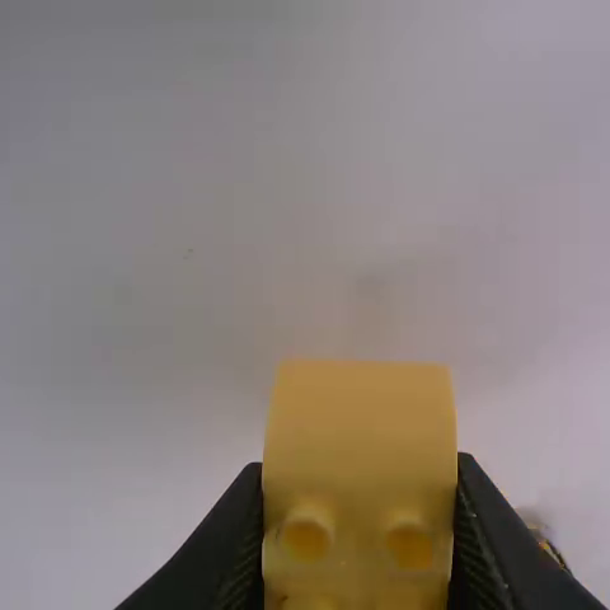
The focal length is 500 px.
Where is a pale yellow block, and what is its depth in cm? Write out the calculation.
Position in the image: (359, 470)
Opposite edges: (263, 485), (455, 485)
Size in the image = 455 - 263 = 192 px
Actual size ≈ 3.1 cm
Depth = focal length * actual size / size in the image = 500 * 3.1 / 192 = 8.1 cm
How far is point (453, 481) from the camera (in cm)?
8.0
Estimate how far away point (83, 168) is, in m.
0.09
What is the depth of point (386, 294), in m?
0.12
